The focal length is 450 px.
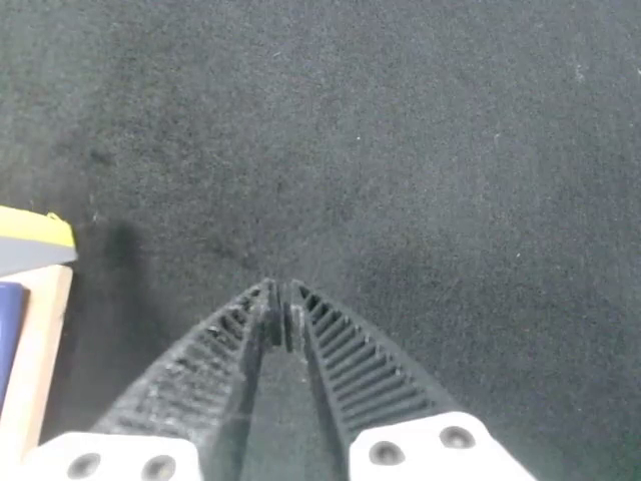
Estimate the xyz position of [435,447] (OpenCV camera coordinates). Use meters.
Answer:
(0.020, 0.036, 0.076)

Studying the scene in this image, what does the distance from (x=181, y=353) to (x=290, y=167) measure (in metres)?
0.103

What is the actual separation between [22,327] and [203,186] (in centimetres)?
8.2

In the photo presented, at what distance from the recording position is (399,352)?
10.0 centimetres

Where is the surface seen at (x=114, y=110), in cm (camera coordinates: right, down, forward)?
(-8.3, -5.0, 18.9)

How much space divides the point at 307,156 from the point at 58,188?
10.0 centimetres

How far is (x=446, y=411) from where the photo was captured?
3.31 inches

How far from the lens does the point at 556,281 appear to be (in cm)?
17.7

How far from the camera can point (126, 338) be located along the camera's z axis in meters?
0.170

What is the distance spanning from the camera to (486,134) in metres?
0.189

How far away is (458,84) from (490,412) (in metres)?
0.131

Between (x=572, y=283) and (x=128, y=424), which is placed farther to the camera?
(x=572, y=283)

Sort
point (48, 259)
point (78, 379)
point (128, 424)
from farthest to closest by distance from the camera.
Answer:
1. point (78, 379)
2. point (48, 259)
3. point (128, 424)

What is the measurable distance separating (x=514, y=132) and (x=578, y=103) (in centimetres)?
3.1

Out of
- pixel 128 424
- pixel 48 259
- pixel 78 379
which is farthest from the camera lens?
pixel 78 379

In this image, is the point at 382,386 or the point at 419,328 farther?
the point at 419,328

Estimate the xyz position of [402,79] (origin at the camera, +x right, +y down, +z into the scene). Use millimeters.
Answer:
(37, -65, 194)

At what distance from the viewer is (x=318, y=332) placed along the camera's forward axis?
11.0cm

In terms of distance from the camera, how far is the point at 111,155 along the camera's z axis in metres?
0.184

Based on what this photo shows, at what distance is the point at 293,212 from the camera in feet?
0.594

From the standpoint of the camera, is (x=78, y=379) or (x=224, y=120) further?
(x=224, y=120)

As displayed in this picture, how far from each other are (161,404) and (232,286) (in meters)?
0.090

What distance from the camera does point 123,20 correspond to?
0.651 ft
